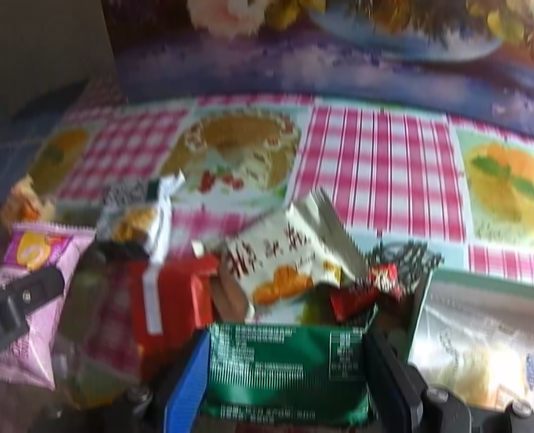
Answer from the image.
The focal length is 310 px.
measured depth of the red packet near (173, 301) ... 0.147 meters
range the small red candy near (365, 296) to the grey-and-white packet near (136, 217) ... 0.150 meters
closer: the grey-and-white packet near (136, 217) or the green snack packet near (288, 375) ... the green snack packet
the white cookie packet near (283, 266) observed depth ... 0.162 meters
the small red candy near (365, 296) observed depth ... 0.151 meters
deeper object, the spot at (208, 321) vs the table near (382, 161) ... the table near (382, 161)
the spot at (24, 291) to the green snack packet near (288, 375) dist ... 0.128 meters
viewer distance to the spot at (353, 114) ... 0.252 meters
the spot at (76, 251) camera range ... 0.154 meters
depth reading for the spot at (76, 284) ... 0.206 meters
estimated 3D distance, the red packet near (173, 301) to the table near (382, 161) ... 0.174 meters
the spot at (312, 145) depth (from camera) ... 0.236 meters
